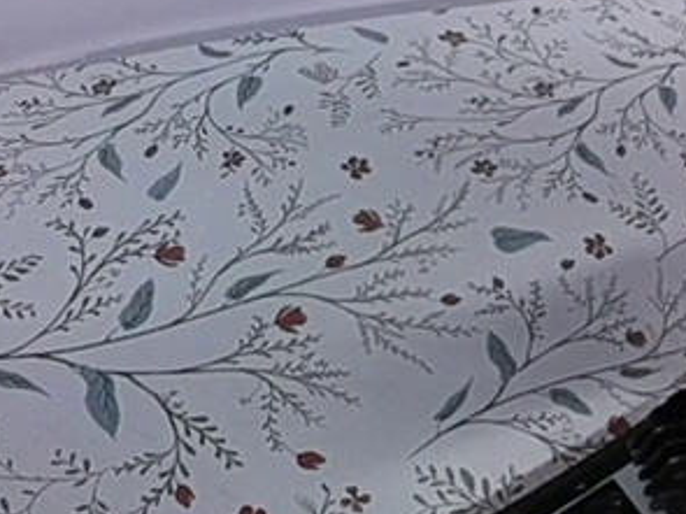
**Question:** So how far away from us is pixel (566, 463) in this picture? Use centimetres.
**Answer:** 34.1 cm

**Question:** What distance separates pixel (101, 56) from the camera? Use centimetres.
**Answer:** 50.7 cm

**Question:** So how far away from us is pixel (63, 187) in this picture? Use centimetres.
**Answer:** 43.2 cm

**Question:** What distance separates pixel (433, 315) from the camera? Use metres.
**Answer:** 0.389 m

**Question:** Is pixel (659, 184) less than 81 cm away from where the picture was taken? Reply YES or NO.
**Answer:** YES

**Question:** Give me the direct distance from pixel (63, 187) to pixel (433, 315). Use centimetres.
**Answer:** 21.8 cm

